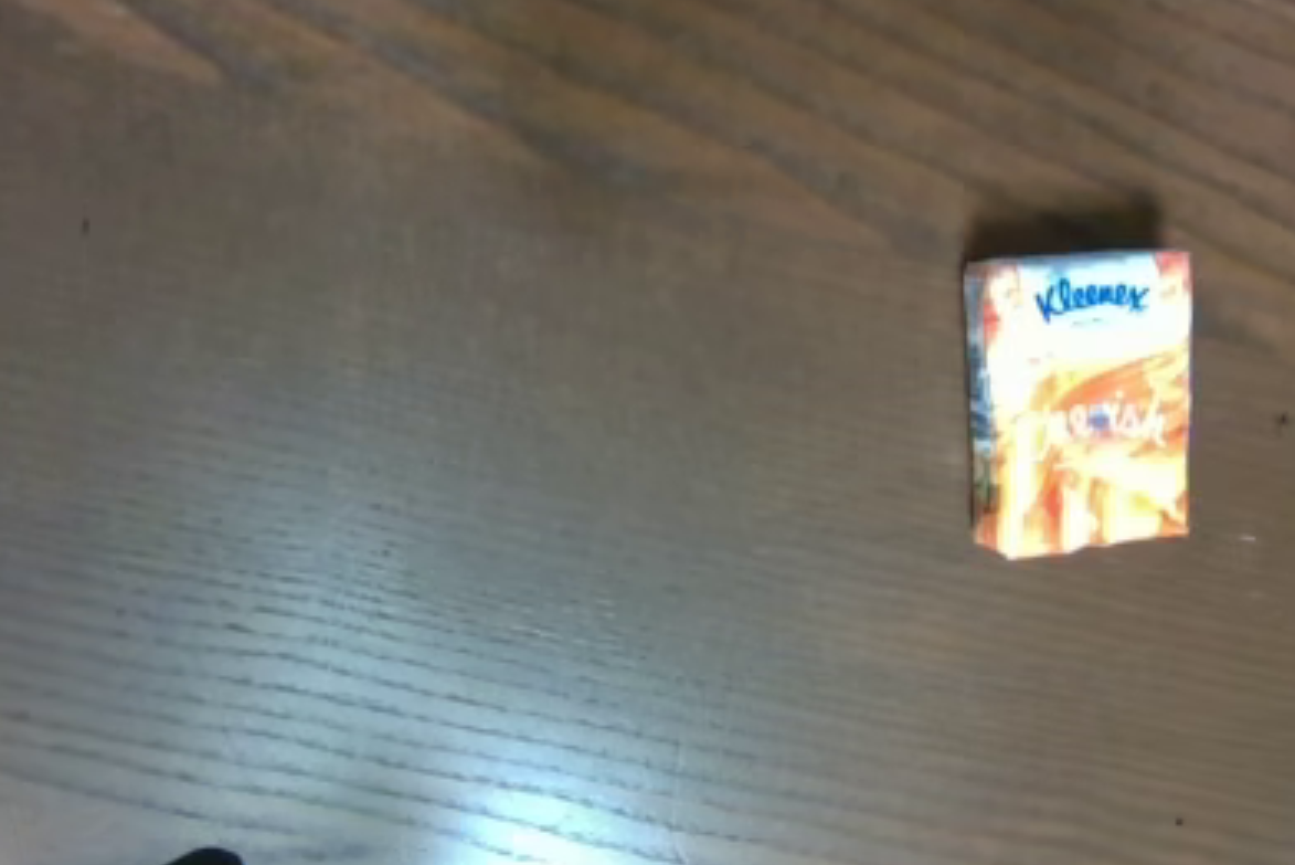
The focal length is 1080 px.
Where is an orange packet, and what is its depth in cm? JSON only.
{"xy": [1078, 319], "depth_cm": 26.1}
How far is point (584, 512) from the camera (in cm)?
27.7
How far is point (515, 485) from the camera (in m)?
0.27
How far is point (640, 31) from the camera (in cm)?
25.4
